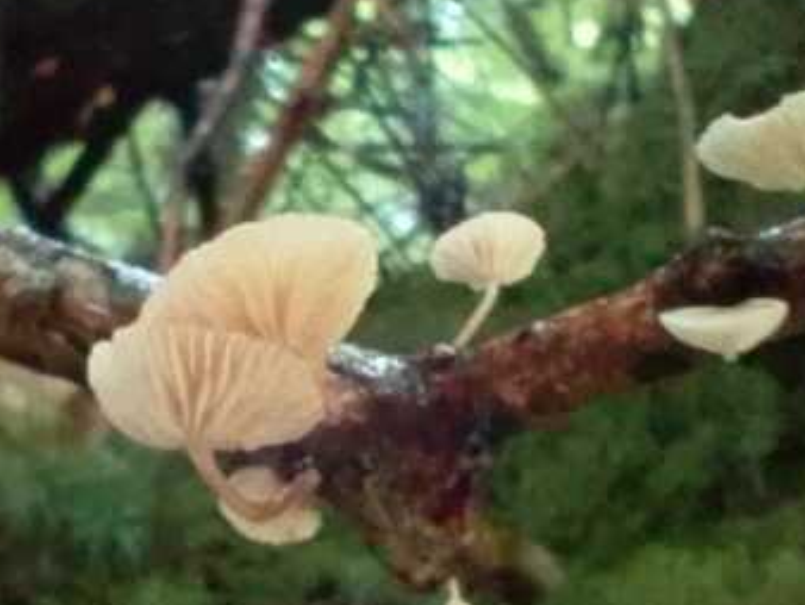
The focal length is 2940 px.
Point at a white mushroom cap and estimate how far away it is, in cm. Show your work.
Pixel: (203, 389)
Edges: (89, 372), (325, 403)
Span in pixels = √((325 − 89)² + (403 − 372)²) = 238 px
Actual span ≈ 1.5 cm
Depth = focal length × actual span / span in pixels = 2940 × 1.5 / 238 = 18.5 cm
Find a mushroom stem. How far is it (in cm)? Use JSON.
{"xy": [246, 503], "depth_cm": 19.5}
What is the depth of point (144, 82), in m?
0.35
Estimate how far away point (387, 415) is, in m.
0.20
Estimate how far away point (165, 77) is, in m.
0.35
